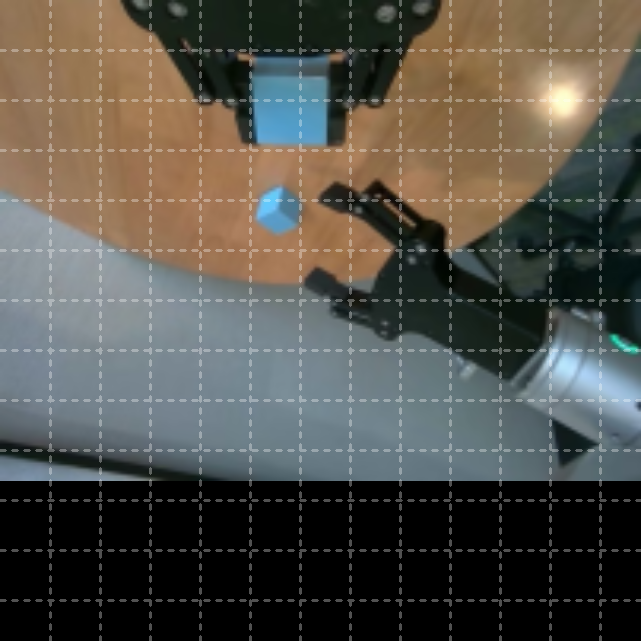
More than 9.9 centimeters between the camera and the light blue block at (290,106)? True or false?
true
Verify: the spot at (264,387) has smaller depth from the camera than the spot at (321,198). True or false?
false
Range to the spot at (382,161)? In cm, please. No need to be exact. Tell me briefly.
The camera is 34 centimeters from the spot at (382,161).
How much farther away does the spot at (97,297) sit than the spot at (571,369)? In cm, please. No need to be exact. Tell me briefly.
Depth difference is 29 centimeters.
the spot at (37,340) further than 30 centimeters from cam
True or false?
true
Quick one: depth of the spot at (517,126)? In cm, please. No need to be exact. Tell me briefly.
Its depth is about 29 centimeters.
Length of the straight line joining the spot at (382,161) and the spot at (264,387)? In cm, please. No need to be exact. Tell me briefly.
47 centimeters or so.
